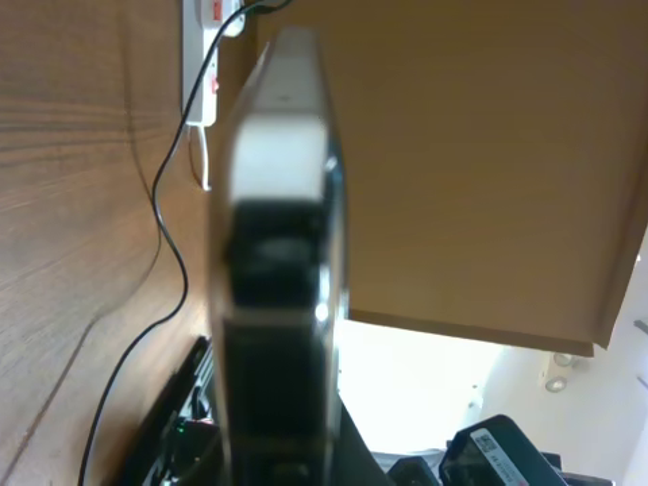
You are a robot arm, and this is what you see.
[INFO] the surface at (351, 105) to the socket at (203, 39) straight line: 358 mm.
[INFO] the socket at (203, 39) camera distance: 476 mm.
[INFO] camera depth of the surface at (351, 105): 784 mm.
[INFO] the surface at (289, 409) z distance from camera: 61 mm.
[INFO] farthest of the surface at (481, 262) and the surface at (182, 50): The surface at (481, 262).
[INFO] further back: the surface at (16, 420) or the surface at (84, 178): The surface at (84, 178).
